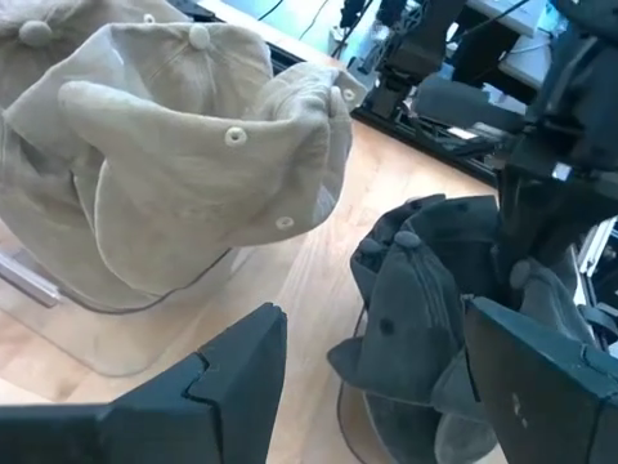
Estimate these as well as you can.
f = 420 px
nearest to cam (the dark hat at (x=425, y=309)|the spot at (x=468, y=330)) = The spot at (x=468, y=330).
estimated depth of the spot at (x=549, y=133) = 20.3 centimeters.
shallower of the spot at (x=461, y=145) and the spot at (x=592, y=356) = The spot at (x=592, y=356).
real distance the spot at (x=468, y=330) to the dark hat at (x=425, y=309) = 14.2 centimeters.
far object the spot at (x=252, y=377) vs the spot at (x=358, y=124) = The spot at (x=358, y=124).
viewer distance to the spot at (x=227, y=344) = 7.9 centimeters.
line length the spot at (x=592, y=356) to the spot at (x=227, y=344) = 6.4 centimeters.
